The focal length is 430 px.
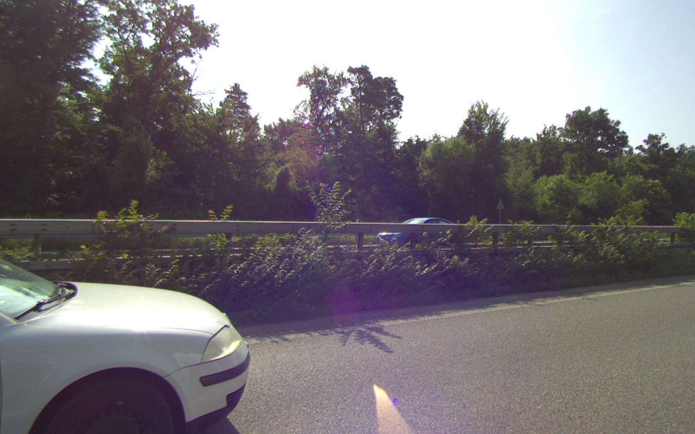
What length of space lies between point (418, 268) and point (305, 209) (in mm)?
29343

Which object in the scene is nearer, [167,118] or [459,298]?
[459,298]

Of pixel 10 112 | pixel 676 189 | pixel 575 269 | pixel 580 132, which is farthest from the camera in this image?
pixel 676 189

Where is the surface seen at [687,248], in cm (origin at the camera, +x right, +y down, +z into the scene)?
(1096, 97, 1402)

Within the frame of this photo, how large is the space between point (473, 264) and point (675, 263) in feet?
28.1

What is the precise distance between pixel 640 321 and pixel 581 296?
190cm

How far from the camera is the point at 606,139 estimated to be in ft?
230

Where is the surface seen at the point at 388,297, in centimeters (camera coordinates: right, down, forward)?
(70, 134, 734)

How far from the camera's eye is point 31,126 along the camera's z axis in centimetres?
2997

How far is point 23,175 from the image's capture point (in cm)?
2728

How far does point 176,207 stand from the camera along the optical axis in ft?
102

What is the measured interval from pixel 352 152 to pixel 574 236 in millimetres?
34119

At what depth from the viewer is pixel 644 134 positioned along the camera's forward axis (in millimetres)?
80412

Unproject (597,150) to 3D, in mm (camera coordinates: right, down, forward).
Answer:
(40936, -10396, 70698)

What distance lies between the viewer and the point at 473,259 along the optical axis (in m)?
9.35

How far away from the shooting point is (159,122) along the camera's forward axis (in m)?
41.7

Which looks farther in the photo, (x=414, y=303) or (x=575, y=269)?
(x=575, y=269)

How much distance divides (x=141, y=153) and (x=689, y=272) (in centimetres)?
3016

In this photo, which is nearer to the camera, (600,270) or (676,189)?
(600,270)

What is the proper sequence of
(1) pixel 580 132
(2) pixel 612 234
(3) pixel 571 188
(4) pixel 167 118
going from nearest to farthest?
(2) pixel 612 234 → (4) pixel 167 118 → (3) pixel 571 188 → (1) pixel 580 132

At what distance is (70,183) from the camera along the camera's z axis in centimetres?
2872

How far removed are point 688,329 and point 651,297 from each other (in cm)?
266

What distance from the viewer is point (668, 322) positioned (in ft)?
20.9
